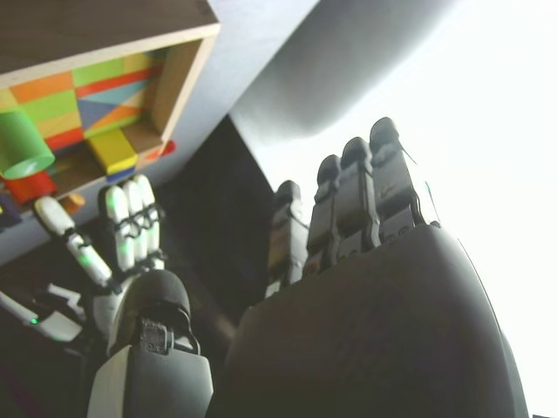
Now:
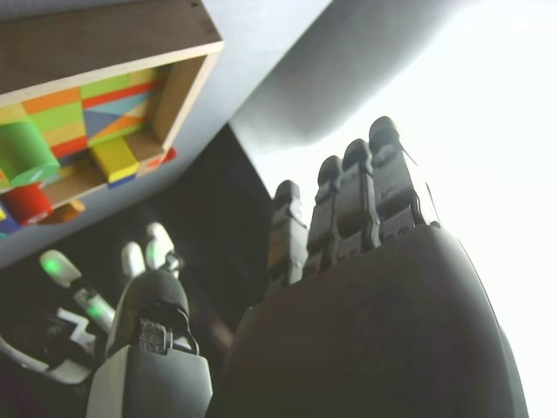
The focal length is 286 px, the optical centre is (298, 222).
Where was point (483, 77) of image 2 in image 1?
[489, 64]
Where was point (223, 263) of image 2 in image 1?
[225, 257]
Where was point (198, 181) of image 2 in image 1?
[198, 175]
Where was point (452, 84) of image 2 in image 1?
[457, 71]
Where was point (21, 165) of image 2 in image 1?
[14, 156]
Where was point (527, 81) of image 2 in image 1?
[534, 68]
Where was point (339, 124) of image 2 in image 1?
[341, 114]
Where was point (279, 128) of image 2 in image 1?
[280, 119]
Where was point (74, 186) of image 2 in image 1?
[72, 180]
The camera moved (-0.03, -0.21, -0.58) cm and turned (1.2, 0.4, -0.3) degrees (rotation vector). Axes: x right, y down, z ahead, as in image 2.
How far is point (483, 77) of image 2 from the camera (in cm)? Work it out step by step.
Match in image 1: (489, 64)
Lens distortion: small
Without the rotation = (489, 64) rotated by (-1.2, -0.4, 0.3) degrees = (485, 73)
Disparity in y = 73 - 77 = -4 px, too small to triangulate
Estimated depth ~ 36.4 cm
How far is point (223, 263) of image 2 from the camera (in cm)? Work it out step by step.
Match in image 1: (225, 257)
Lens distortion: small
Without the rotation = (225, 257) rotated by (-1.2, -0.4, 0.3) degrees = (222, 263)
Disparity in x = 222 - 223 = -1 px, too small to triangulate
Estimated depth ~ 86.5 cm
